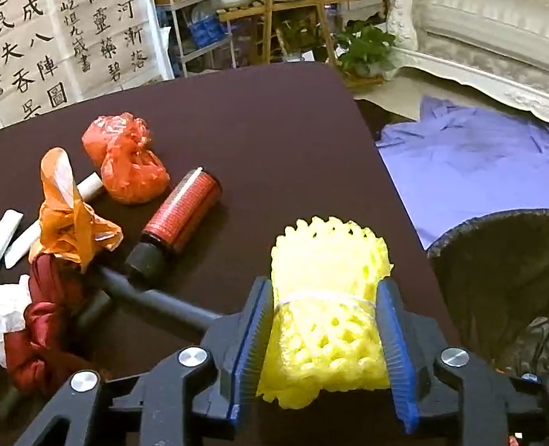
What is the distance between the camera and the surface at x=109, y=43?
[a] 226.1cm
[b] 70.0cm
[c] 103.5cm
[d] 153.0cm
c
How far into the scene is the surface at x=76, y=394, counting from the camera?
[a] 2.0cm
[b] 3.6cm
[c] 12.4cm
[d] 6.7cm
d
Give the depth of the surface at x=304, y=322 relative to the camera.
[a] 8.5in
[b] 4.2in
b
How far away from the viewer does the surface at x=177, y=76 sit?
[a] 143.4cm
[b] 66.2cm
a
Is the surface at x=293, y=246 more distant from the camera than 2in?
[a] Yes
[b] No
a
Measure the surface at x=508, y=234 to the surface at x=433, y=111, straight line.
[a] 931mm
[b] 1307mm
b
